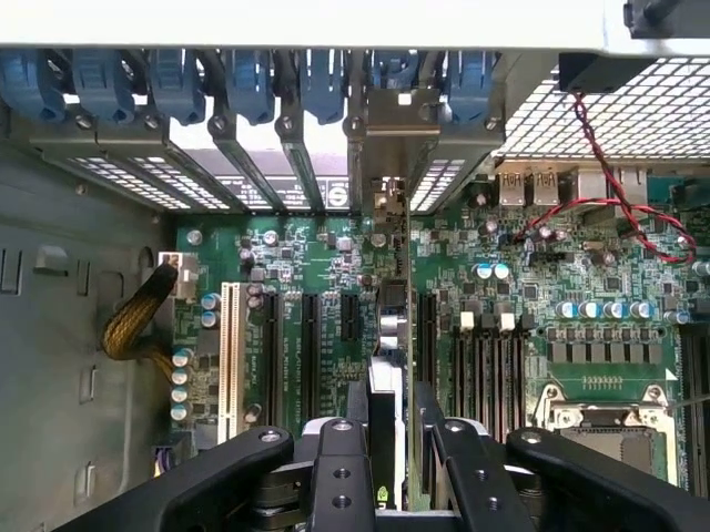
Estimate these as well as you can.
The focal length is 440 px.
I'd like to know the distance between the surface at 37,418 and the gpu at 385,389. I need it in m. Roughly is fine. 0.12
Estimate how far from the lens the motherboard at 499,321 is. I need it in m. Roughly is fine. 0.22
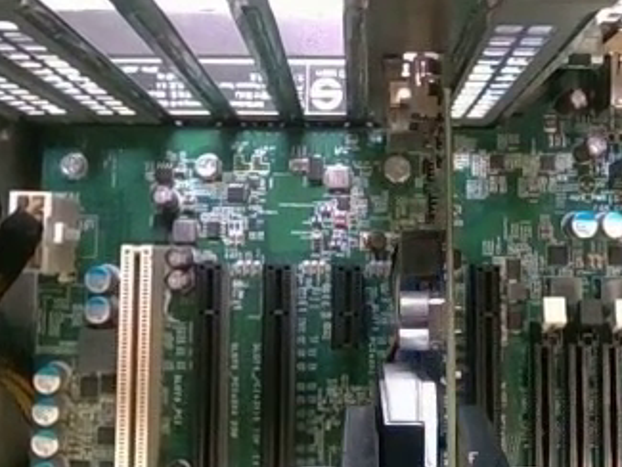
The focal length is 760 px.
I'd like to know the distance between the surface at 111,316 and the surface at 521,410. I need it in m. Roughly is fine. 0.13
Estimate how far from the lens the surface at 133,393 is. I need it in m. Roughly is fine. 0.22
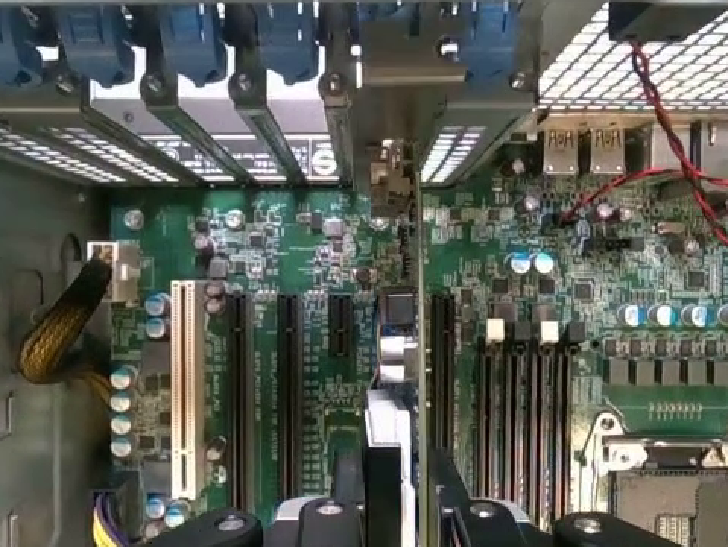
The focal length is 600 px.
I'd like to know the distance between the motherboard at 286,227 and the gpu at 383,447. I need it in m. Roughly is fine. 0.13
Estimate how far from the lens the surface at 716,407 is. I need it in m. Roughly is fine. 0.24
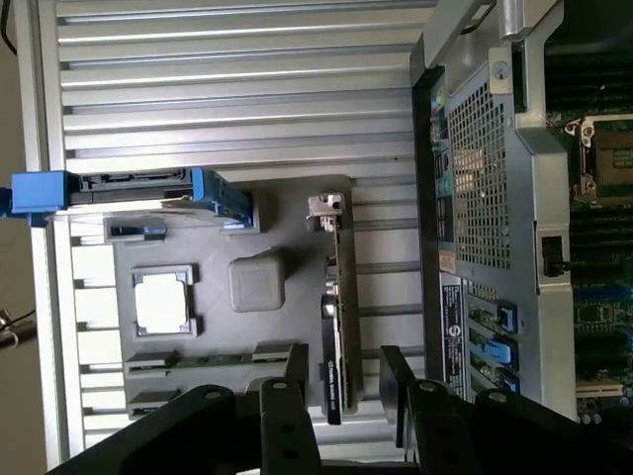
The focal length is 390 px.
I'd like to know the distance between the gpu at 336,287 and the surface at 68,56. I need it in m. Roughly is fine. 0.32
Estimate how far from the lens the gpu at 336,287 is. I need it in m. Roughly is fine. 0.27
